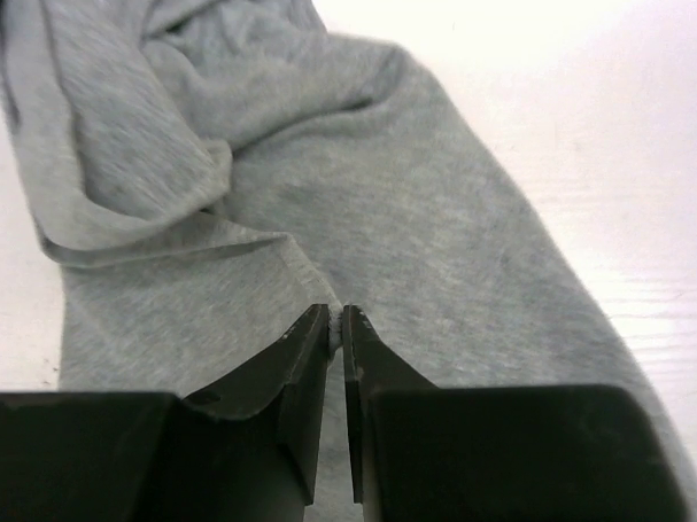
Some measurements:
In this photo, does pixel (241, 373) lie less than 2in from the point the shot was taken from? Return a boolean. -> false
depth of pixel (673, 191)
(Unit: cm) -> ~20.5cm
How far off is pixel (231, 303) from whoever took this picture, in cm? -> ~19.2cm
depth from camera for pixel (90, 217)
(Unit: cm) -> ~16.5cm
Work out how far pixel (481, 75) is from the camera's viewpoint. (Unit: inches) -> ~9.0in
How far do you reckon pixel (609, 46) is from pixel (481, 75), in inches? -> ~2.6in
